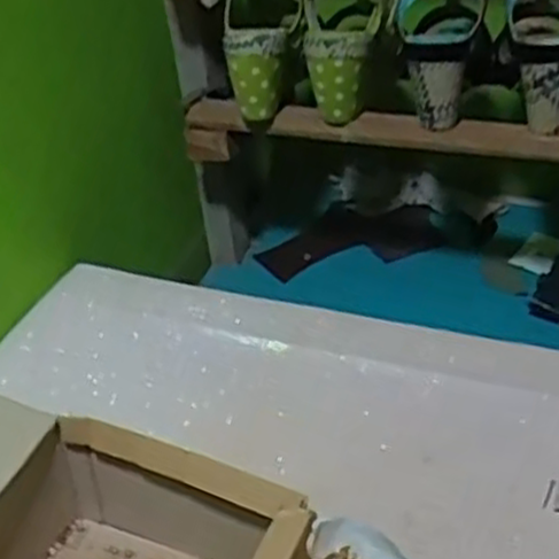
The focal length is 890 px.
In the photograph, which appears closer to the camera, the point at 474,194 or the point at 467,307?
the point at 467,307

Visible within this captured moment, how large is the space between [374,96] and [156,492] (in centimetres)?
55.2

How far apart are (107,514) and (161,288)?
10.48 inches

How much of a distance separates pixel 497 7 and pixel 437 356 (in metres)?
0.347

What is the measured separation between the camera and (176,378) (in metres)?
0.774

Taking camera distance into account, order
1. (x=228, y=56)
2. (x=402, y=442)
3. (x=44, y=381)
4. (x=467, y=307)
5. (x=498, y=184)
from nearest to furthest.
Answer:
(x=402, y=442), (x=44, y=381), (x=228, y=56), (x=467, y=307), (x=498, y=184)

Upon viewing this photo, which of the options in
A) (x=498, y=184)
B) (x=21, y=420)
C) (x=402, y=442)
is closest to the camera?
(x=21, y=420)

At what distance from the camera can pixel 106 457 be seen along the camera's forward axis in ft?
1.953

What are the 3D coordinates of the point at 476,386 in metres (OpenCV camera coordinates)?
(0.161, 0.087, 0.725)

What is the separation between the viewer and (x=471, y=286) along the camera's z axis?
1047 millimetres

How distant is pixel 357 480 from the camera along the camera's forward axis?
2.232 ft

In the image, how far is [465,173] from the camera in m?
1.183

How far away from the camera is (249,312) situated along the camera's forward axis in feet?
2.647

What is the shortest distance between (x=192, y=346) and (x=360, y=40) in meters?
0.318

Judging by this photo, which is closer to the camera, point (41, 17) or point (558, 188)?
point (41, 17)

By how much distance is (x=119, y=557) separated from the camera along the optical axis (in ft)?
2.054

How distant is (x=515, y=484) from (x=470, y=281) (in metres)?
0.417

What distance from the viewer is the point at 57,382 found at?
0.777 meters

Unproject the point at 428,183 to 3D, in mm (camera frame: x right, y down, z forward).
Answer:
(197, -127, 1189)

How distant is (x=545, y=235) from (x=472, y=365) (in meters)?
0.403

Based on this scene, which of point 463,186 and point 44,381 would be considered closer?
point 44,381

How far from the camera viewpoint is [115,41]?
97.4cm

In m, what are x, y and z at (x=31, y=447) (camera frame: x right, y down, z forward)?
(-0.161, 0.109, 0.573)
